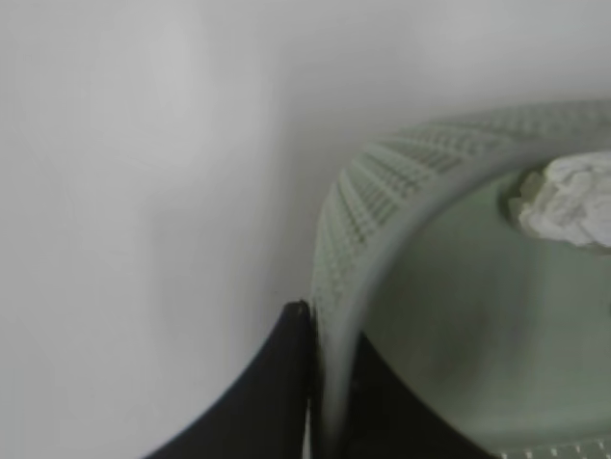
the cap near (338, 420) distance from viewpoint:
cap not visible
